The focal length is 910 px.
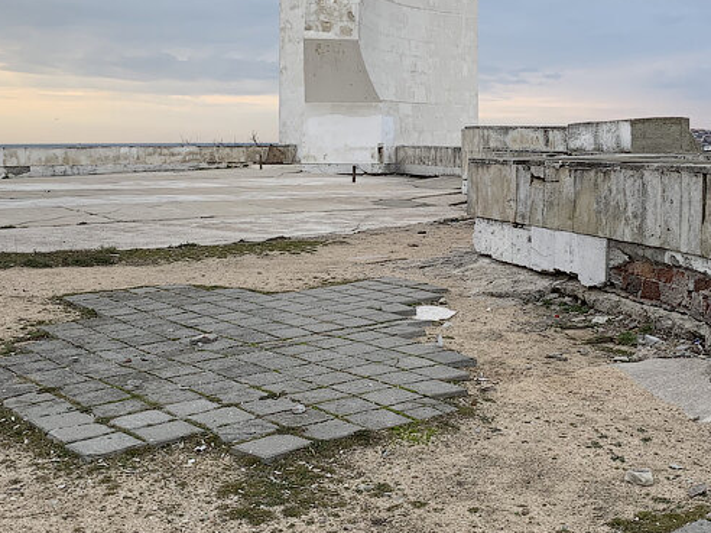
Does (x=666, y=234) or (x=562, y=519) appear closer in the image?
(x=562, y=519)

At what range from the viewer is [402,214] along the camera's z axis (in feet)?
42.4

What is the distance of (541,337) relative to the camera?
18.9 ft

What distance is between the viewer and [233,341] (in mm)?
5635

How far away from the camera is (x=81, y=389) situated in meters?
4.69

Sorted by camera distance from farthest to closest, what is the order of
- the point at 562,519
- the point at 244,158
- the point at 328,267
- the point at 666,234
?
the point at 244,158 → the point at 328,267 → the point at 666,234 → the point at 562,519

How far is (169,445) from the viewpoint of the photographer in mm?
3883

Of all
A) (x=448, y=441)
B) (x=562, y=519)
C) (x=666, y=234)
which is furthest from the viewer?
(x=666, y=234)

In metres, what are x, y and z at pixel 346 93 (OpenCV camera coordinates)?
(-0.22, -4.48, 23.69)

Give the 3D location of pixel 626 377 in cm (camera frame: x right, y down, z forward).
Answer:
(147, 60, 481)

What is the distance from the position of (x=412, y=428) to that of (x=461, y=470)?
48cm

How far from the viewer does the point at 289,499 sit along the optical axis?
131 inches

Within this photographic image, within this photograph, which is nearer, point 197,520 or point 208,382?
point 197,520

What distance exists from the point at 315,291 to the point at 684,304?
300 centimetres

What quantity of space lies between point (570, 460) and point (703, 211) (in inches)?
88.7

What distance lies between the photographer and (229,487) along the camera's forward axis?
344 centimetres

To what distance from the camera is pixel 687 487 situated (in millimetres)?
3368

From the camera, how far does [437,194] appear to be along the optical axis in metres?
16.0

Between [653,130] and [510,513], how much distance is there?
23.0 ft

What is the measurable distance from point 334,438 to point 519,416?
0.93 meters

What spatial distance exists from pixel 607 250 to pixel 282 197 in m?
9.83

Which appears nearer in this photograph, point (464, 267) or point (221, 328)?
point (221, 328)

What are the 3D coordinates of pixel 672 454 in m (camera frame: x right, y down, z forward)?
(1.33, 0.79, 3.72)
